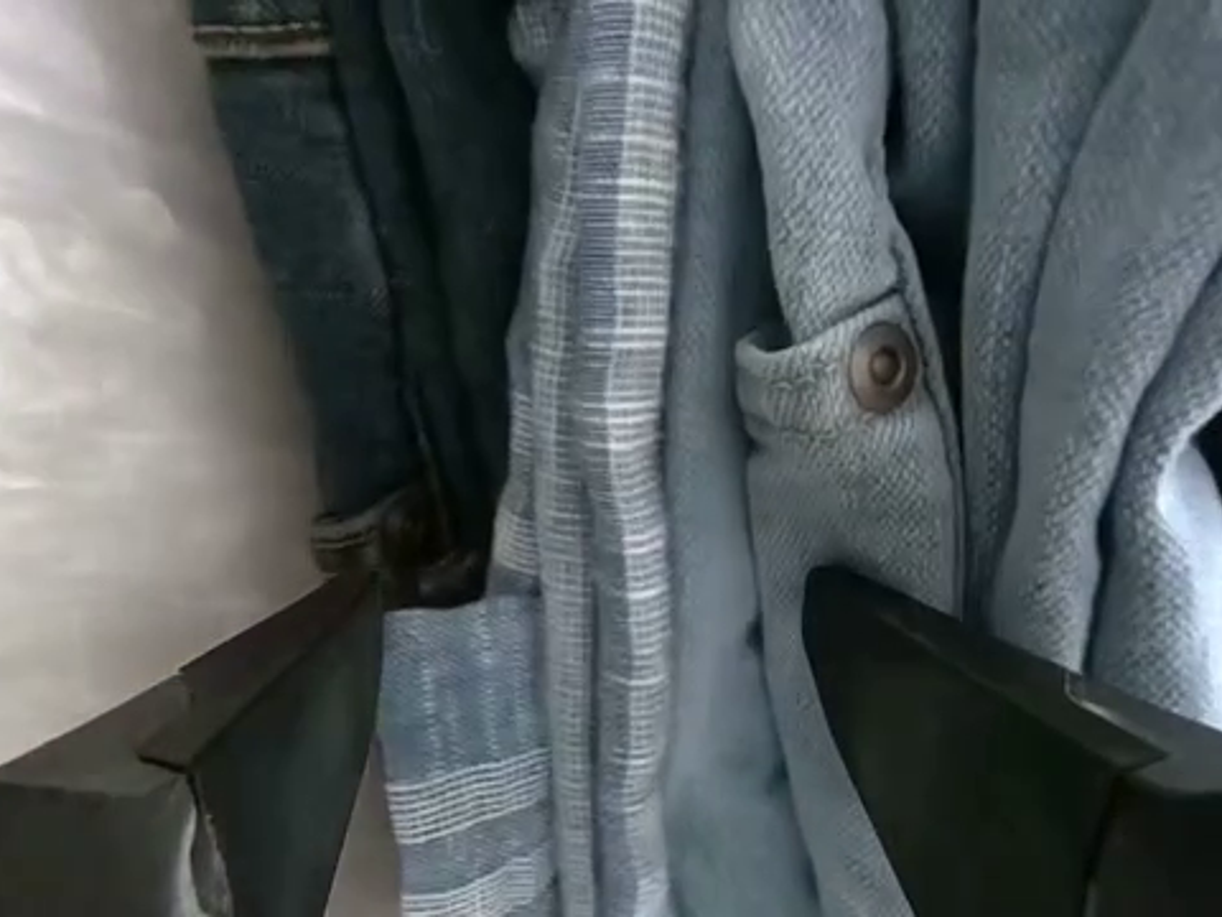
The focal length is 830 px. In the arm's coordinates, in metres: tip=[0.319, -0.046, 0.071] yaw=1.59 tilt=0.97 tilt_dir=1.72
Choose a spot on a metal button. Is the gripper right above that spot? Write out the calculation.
Metal button: pixel (882, 352)
Where the gripper would land: (595, 610)
Gap right in the image ≈ 0.009 m
Gap up in the image ≈ 0.035 m
Image right, in the arm's axes = (cos(yaw), sin(yaw)) = (cos(1.59), sin(1.59)) = (-0.019, 1.000)
Image up, in the arm's axes = (-sin(yaw), cos(yaw)) = (-1.000, -0.019)
Move = gap right × image right + gap up × image up = 0.009 × (-0.019, 1.000) + 0.035 × (-1.000, -0.019) = (-0.035, 0.008) m
New position = tip + move = (0.319, -0.046) + (-0.035, 0.008) = (0.284, -0.038) m
Length of the move = √((-0.035)² + 0.008²) = 0.036 m
Lined up (within 0.02 m)? 0.036 ≥ 0.02, so no
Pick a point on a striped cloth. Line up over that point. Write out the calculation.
Striped cloth: pixel (525, 683)
Where the gripper would land: (595, 610)
Gap right in the image ≈ -0.004 m
Gap up in the image ≈ -0.012 m
Image right, in the arm's axes = (cos(yaw), sin(yaw)) = (cos(1.59), sin(1.59)) = (-0.019, 1.000)
Image up, in the arm's axes = (-sin(yaw), cos(yaw)) = (-1.000, -0.019)
Move = gap right × image right + gap up × image up = -0.004 × (-0.019, 1.000) + (-0.012) × (-1.000, -0.019) = (0.012, -0.004) m
New position = tip + move = (0.319, -0.046) + (0.012, -0.004) = (0.331, -0.050) m
Length of the move = √(0.012² + (-0.004)²) = 0.013 m
Already lined up (within 0.02 m)? 0.013 < 0.02, so yes
